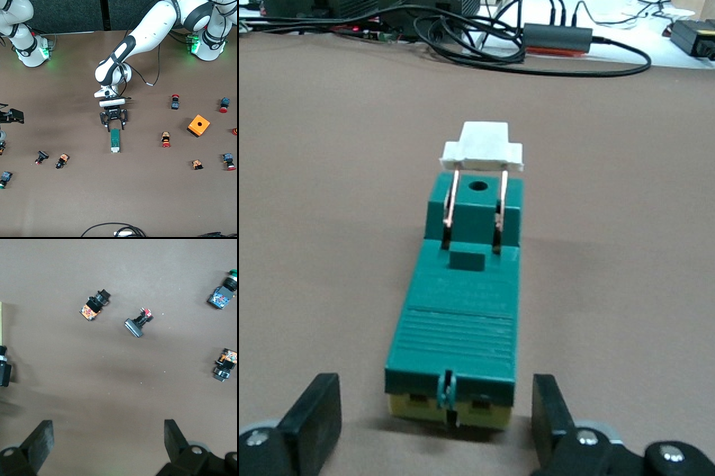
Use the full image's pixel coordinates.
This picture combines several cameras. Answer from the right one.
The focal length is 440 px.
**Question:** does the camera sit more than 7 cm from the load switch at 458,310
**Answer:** Yes

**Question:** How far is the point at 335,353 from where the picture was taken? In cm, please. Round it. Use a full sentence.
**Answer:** The point at 335,353 is at a depth of 18 cm.

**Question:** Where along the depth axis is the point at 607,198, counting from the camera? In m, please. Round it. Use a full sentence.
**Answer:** Seen from the camera, the point at 607,198 lies at a depth of 0.29 m.

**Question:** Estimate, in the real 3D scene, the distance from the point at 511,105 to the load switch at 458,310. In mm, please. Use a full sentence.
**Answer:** The straight-line distance between the point at 511,105 and the load switch at 458,310 is 304 mm.

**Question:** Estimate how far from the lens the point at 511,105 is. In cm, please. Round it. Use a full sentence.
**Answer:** In this image, the depth of the point at 511,105 is roughly 42 cm.

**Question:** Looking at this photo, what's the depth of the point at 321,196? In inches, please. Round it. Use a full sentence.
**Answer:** The range from the camera to the point at 321,196 is 11 in.

